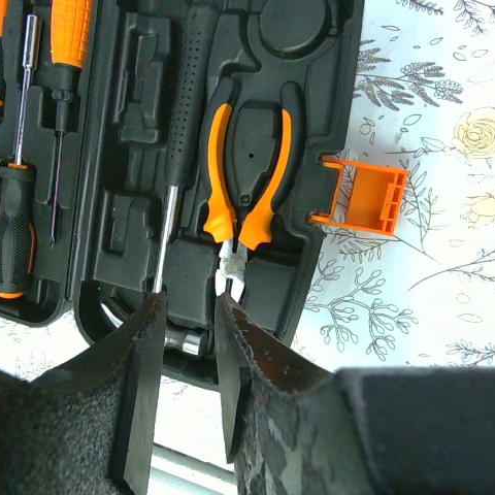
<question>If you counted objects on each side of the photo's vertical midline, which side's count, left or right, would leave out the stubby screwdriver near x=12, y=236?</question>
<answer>right</answer>
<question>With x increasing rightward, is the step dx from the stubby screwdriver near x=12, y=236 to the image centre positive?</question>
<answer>yes</answer>
